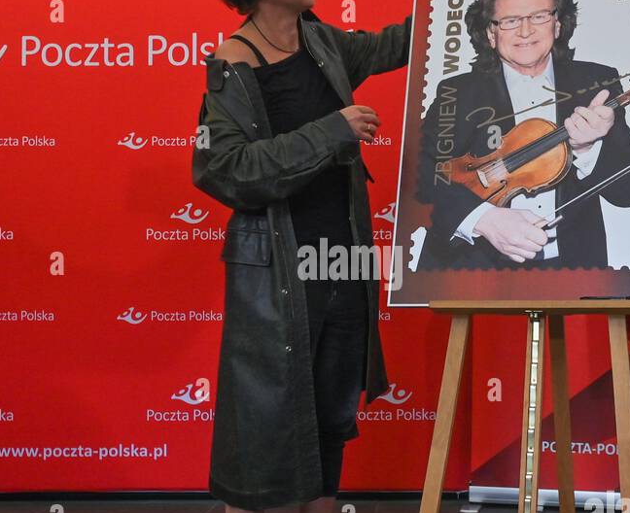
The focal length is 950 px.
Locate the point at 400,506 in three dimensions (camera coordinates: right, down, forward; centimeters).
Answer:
(36, 106, 395)

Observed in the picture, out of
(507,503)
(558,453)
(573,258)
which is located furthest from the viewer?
(507,503)

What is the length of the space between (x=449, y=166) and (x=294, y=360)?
62 cm

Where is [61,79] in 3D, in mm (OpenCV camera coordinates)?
(-1080, -754, 4166)

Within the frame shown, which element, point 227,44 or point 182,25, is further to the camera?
point 182,25

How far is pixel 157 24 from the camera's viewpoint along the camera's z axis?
13.6 ft

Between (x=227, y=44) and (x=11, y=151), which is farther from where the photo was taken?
(x=11, y=151)

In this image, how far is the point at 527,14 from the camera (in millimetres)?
2452

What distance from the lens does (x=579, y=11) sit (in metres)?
2.41

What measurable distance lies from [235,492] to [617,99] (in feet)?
4.40

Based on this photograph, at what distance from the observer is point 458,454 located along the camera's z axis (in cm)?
401

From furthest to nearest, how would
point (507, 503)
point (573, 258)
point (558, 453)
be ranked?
point (507, 503), point (558, 453), point (573, 258)

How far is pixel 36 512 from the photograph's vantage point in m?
3.98

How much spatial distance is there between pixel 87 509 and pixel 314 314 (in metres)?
2.08

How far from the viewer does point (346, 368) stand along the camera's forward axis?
2.49 meters

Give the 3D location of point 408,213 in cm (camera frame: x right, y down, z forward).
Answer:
(24, -11, 240)

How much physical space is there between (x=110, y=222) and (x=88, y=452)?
994mm

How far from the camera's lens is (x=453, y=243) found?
232 cm

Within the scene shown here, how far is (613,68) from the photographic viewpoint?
2.33 meters

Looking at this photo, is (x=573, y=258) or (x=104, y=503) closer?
(x=573, y=258)

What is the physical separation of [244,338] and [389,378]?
1769mm

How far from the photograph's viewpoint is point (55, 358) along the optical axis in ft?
13.5

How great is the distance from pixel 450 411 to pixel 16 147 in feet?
8.68
